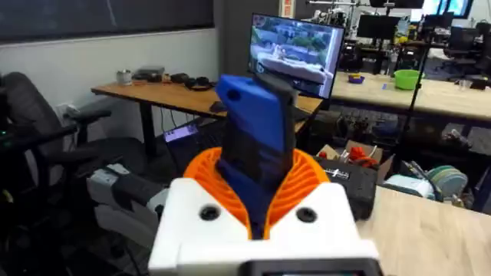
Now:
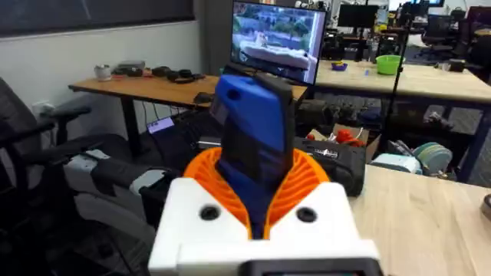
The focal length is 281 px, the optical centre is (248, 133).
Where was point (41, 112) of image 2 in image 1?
[64, 113]
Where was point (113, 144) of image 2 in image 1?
[132, 149]
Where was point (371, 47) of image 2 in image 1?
[391, 58]
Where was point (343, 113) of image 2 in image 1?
[358, 125]
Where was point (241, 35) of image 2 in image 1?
[259, 47]
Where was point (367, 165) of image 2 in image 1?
[378, 187]
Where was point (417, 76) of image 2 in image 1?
[436, 92]
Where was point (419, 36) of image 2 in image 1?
[440, 49]
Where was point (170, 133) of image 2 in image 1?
[185, 142]
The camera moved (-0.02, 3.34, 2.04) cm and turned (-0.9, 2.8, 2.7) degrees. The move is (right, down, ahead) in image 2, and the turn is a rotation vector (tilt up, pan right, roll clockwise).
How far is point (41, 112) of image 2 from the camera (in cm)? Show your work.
Match in image 1: (64, 113)
Lens distortion: small
With the camera's turn undone = (64, 113) rotated by (0.9, -2.8, -2.7) degrees = (43, 117)
Parallax in y = 117 - 112 = 5 px, too small to triangulate
Depth ≈ 198.3 cm
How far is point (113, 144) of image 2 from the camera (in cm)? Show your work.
Match in image 1: (132, 149)
Lens distortion: small
With the camera's turn undone = (132, 149) rotated by (0.9, -2.8, -2.7) degrees = (117, 151)
Parallax in y = 151 - 144 = 7 px, too small to triangulate
Depth ≈ 184.0 cm
